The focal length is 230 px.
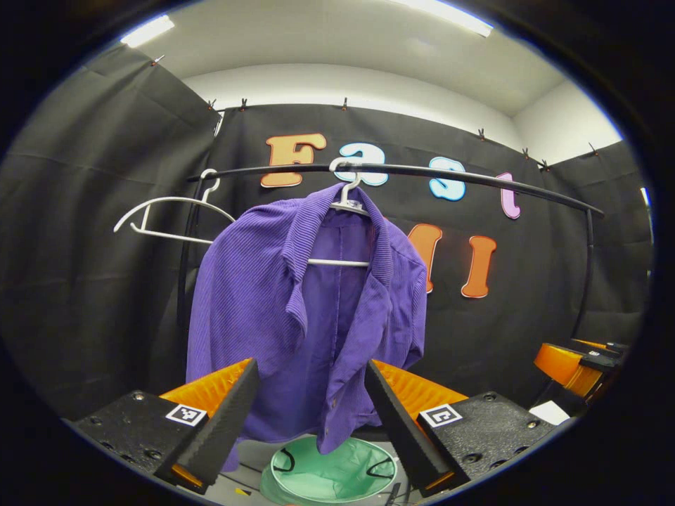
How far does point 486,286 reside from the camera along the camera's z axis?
2.461 feet

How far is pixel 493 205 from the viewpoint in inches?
29.54

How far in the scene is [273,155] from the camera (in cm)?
86.1

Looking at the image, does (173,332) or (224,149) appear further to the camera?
(224,149)

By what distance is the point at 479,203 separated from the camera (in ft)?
2.477

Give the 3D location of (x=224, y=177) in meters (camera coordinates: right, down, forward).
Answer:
(-0.217, -0.171, 0.378)

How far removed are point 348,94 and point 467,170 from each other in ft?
2.387

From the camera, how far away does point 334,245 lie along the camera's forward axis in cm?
26.4

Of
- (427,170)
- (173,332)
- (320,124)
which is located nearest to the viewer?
(427,170)

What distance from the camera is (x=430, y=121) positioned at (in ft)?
2.726

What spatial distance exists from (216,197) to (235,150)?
28.5cm

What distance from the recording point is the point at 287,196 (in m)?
0.842

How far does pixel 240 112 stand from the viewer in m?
0.903

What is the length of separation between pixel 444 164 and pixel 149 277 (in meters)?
1.249

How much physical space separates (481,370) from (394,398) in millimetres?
1063

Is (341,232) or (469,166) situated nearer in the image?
(341,232)

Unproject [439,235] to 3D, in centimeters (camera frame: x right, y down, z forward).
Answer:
(37.2, -7.4, 75.9)

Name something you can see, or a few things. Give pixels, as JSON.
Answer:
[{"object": "white hanger", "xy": [349, 204]}, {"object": "mint-green laundry hamper", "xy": [328, 474]}]
